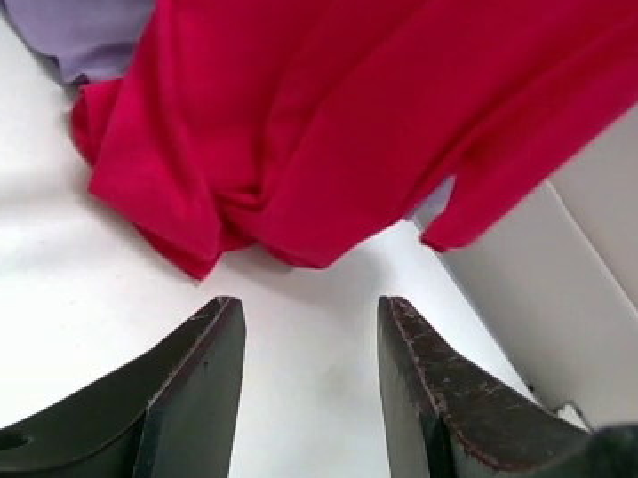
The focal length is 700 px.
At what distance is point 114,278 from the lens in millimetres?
503

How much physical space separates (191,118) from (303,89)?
9.5 cm

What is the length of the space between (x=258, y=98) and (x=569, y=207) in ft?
1.356

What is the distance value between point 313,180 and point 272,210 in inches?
1.65

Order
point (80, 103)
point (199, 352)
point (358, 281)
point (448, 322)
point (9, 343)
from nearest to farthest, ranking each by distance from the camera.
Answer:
1. point (199, 352)
2. point (9, 343)
3. point (80, 103)
4. point (358, 281)
5. point (448, 322)

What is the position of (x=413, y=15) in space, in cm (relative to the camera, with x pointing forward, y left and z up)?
(53.4, -7.3, 17.3)

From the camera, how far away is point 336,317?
0.648m

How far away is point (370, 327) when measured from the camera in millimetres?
661

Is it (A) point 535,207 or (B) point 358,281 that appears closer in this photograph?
(B) point 358,281

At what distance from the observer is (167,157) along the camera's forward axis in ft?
1.756

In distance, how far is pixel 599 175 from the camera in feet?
2.543

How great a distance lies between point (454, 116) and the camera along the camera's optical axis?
1.719 ft

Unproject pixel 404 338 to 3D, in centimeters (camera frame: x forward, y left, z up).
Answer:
(11.3, -1.4, -1.6)

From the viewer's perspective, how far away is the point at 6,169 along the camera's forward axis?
0.492 m

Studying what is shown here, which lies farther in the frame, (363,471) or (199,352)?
(363,471)

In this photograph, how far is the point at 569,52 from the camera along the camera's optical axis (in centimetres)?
47.6

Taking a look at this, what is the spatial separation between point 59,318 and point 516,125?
344mm

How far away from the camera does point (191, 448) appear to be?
97 mm

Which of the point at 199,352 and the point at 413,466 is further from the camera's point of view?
the point at 199,352

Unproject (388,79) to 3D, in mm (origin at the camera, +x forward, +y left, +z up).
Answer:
(546, -55, 126)

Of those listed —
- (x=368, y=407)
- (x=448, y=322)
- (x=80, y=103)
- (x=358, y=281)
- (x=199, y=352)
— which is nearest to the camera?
(x=199, y=352)

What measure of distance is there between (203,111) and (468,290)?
428mm

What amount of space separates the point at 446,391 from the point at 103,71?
569mm
